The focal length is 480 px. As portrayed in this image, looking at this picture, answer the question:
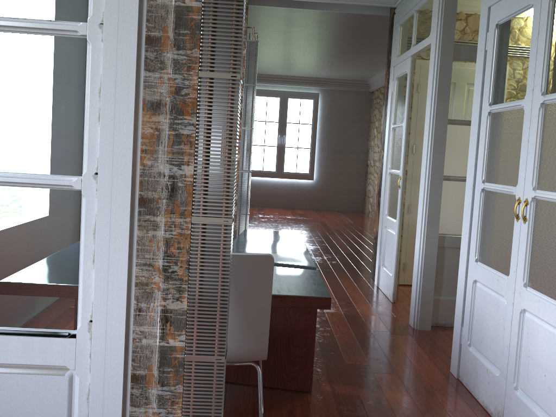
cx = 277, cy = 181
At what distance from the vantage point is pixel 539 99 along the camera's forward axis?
7.21 feet

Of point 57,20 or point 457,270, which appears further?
point 457,270

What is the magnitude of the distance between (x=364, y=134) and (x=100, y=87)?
10.1 m

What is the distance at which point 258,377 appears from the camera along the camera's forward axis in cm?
191

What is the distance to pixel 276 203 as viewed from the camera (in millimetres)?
11113

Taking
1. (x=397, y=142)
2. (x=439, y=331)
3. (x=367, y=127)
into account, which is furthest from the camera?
(x=367, y=127)

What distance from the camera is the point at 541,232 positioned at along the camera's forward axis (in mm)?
2153

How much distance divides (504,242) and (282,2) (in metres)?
3.50

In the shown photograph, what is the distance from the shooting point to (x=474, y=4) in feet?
15.7

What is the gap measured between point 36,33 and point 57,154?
0.34m

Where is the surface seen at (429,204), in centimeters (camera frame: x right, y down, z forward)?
(114, 17, 360)

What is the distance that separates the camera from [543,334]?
6.84 feet

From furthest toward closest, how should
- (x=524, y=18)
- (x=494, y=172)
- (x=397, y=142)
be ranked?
(x=397, y=142)
(x=494, y=172)
(x=524, y=18)

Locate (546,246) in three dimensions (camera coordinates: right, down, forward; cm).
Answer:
(118, 28, 211)

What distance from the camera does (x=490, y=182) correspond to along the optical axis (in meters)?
2.65

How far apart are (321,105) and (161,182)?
9904 millimetres

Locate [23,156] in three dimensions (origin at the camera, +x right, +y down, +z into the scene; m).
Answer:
(-0.72, -0.07, 1.36)

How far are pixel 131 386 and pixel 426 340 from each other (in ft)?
8.60

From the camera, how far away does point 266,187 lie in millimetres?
11074

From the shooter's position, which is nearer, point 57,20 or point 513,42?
point 57,20

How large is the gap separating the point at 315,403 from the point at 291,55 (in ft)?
22.5

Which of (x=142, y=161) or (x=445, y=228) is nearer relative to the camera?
(x=142, y=161)

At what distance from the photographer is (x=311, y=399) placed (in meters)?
2.53
